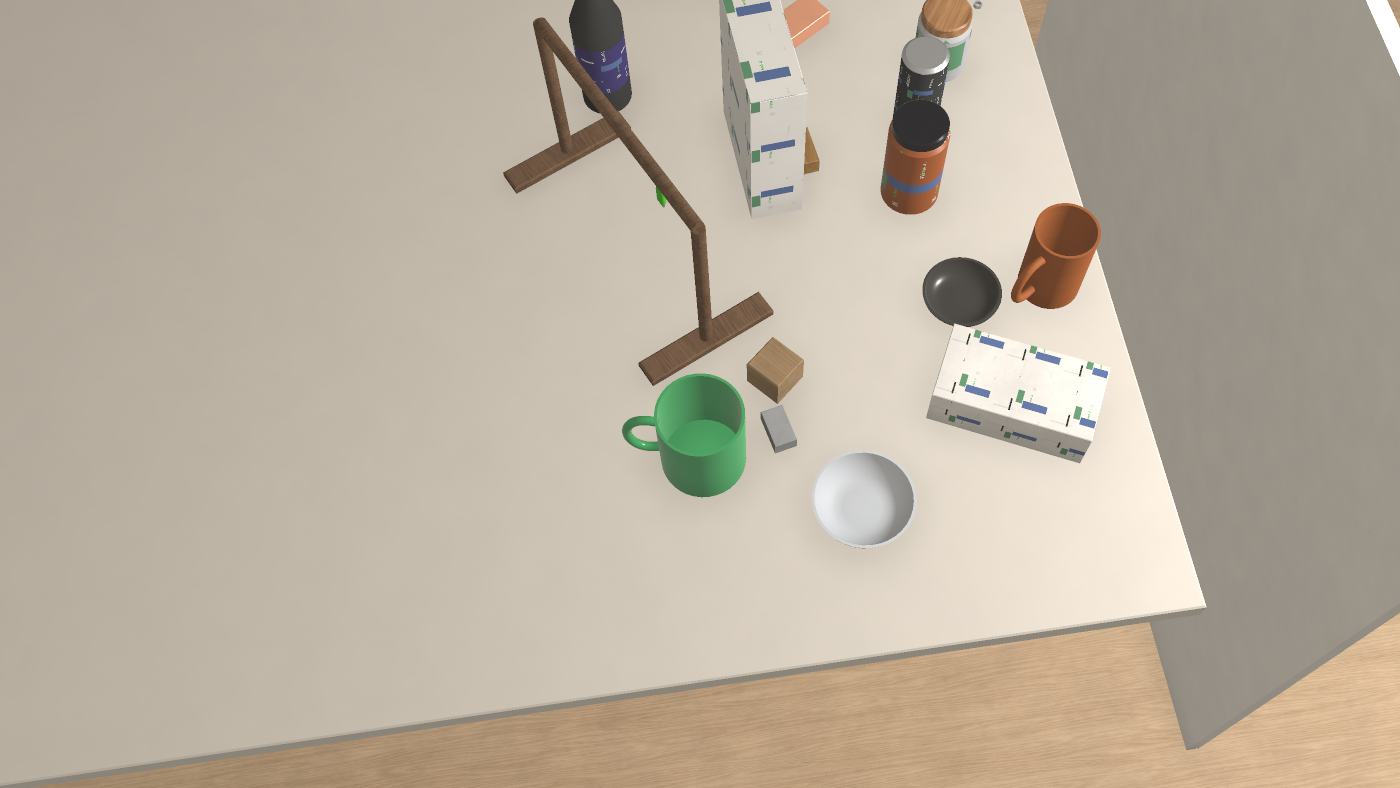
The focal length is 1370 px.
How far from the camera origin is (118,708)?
1.382 m

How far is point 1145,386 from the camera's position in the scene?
2.115 m

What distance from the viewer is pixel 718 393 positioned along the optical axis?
1418 millimetres

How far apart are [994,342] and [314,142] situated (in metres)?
0.848

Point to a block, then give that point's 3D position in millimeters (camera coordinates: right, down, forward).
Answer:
[778,429], at (84, 38, 1463)

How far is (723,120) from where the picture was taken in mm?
1661

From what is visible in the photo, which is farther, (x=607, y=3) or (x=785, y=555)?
(x=607, y=3)

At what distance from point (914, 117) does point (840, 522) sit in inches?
17.47

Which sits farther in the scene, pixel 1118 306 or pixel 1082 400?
pixel 1118 306

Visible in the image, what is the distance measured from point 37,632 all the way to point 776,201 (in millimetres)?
916

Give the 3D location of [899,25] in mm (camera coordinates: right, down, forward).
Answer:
(248, -459, 1711)

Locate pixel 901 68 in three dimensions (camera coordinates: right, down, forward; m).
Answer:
(0.226, -0.365, 1.541)

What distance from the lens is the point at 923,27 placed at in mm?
1607

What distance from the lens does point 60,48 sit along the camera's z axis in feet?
5.740

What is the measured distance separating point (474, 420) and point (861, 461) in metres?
0.423

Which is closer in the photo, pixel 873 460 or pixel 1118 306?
pixel 873 460

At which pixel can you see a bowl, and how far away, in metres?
[962, 291], 1.542 metres

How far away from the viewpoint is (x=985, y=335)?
1455 millimetres

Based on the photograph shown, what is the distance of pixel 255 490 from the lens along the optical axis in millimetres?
1478
